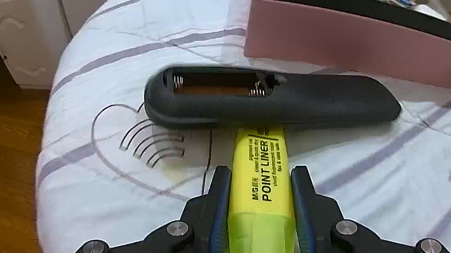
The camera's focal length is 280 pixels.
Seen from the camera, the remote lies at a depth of 0.136m.
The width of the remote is 0.029m.
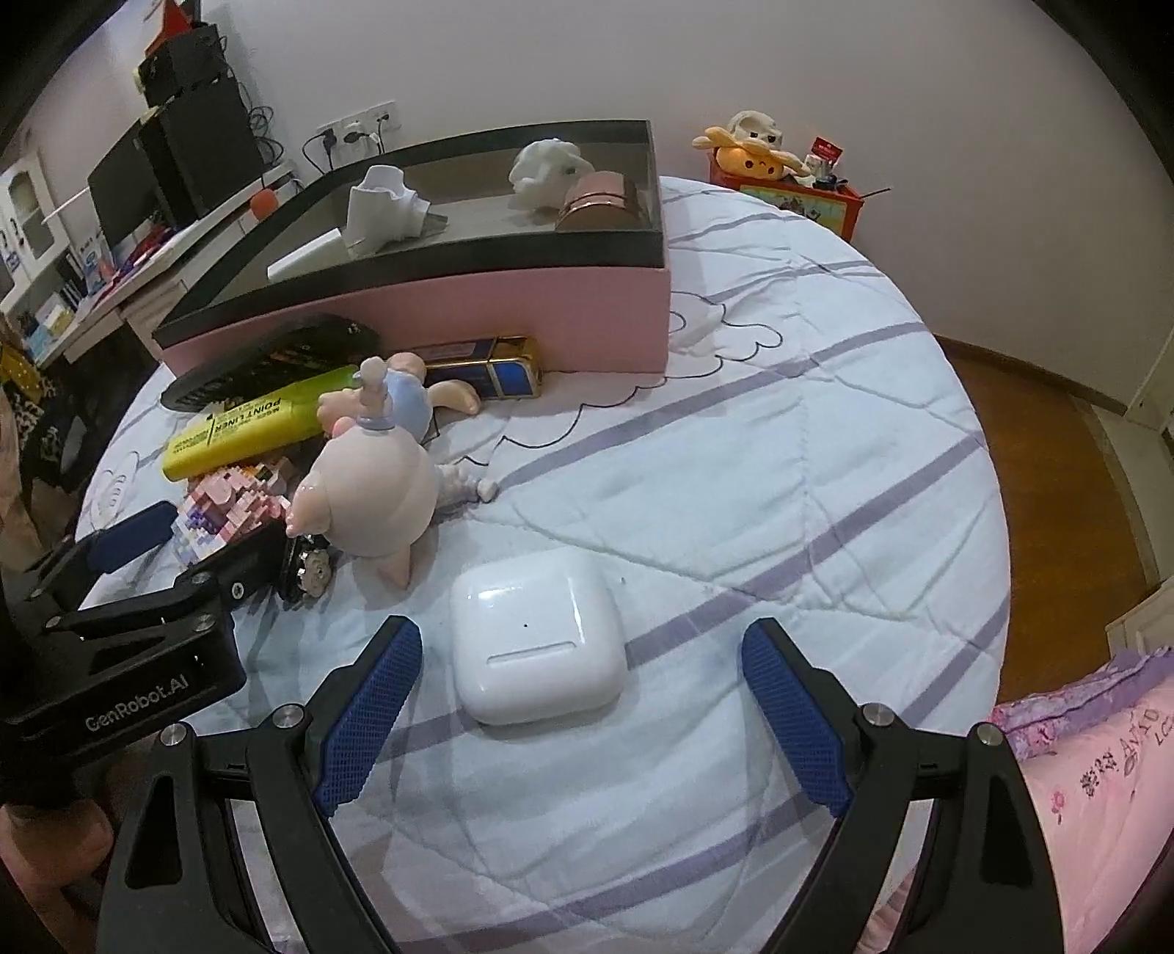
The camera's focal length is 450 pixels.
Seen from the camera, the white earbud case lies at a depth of 0.101m.
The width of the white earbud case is 0.042m.
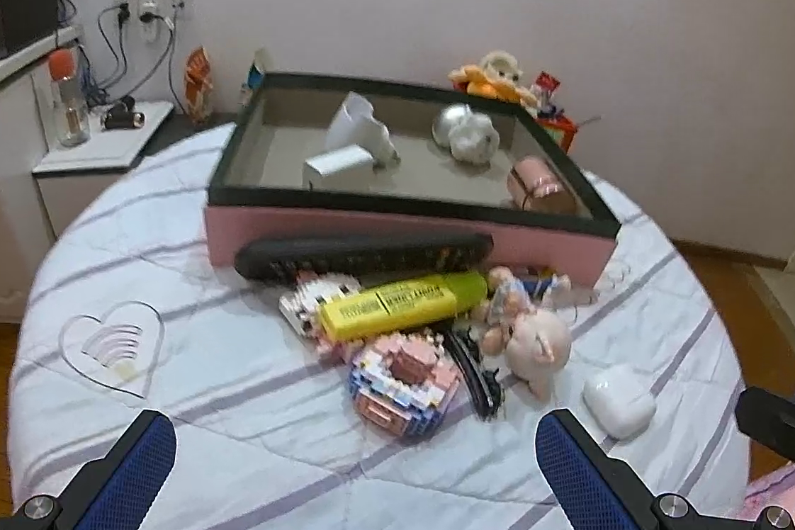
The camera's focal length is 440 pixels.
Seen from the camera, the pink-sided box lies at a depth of 0.258m.
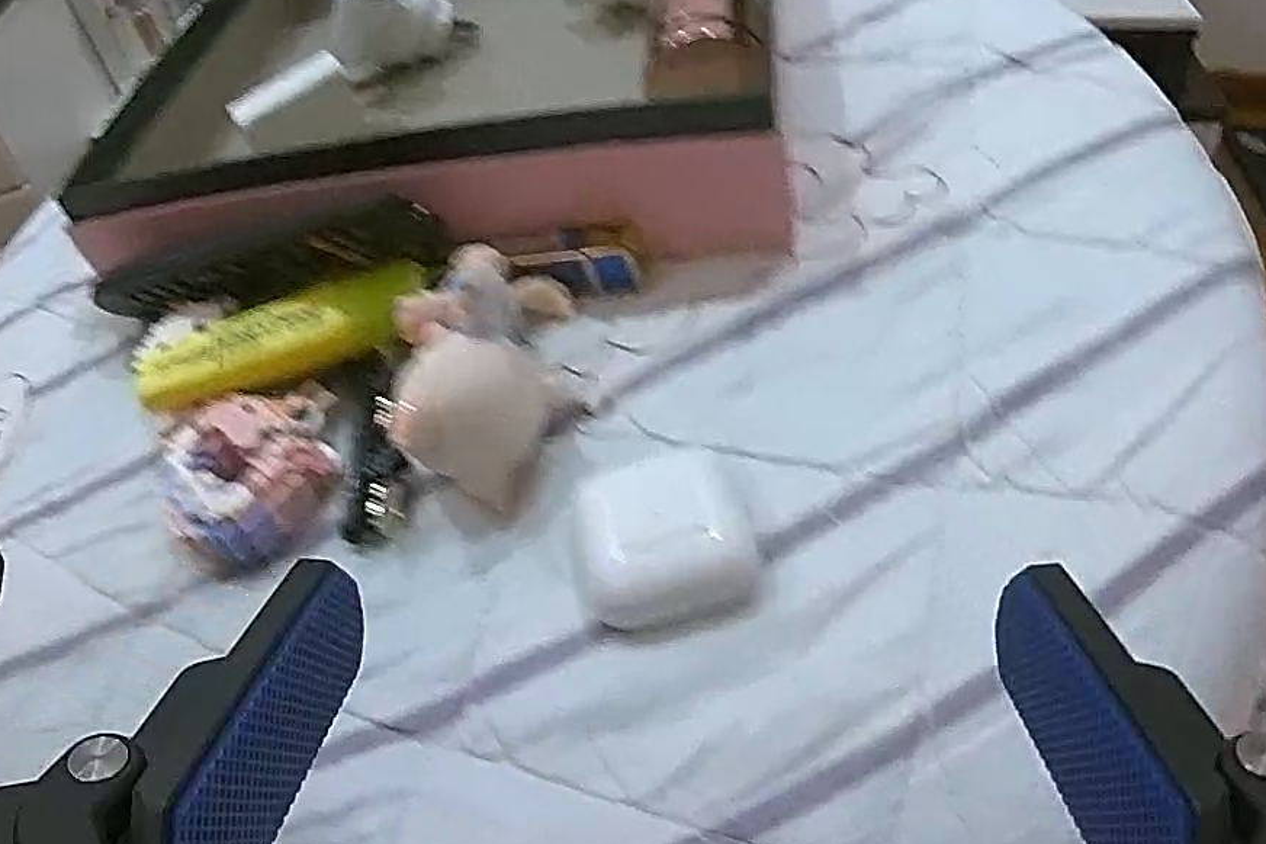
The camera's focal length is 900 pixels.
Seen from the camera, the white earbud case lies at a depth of 0.205m.
